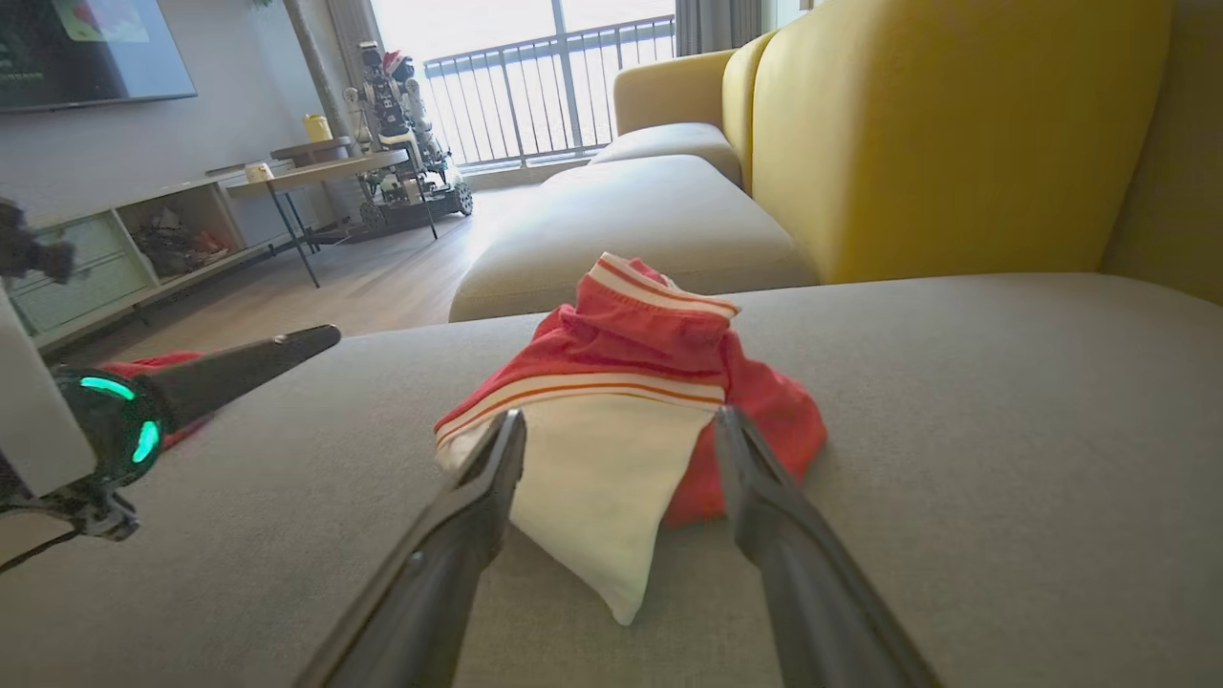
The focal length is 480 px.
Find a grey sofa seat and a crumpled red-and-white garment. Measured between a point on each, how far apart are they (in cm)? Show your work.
Grey sofa seat: pixel (1003, 431), depth ≈ 24.2 cm
Crumpled red-and-white garment: pixel (650, 335), depth ≈ 24.4 cm
Difference across the image ≈ 19.0 cm
Depth difference = 24.4 − 24.2 = 0.2 cm
Total distance = √(difference across the image² + depth difference²) = √(19.0² + 0.2²) = 19.0 cm
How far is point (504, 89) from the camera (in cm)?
334.6
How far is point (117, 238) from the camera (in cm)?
177.7
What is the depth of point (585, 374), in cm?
25.0
